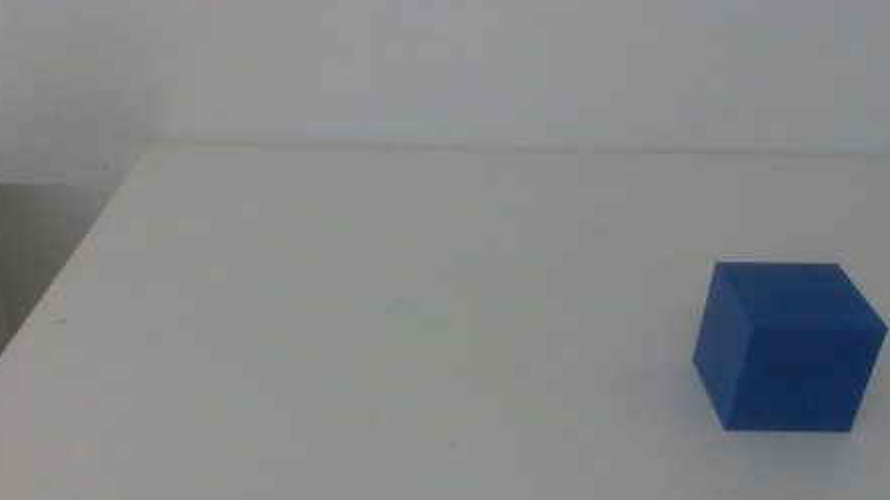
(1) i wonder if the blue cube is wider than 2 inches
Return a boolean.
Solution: True
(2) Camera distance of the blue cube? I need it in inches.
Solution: 13.3 inches.
